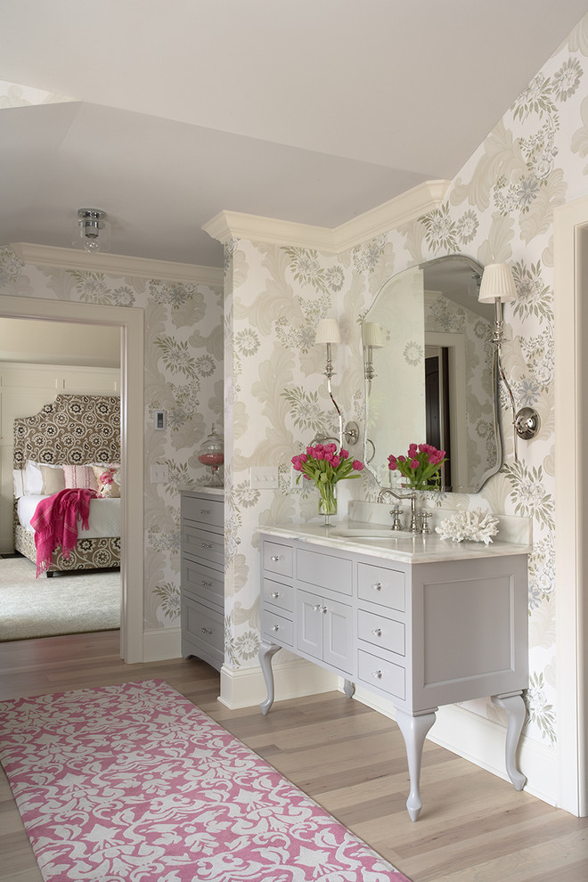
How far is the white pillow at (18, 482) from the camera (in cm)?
838.3
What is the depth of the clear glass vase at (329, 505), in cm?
337.7
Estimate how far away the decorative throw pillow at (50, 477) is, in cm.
798.8
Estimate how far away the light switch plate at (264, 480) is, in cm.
354.3
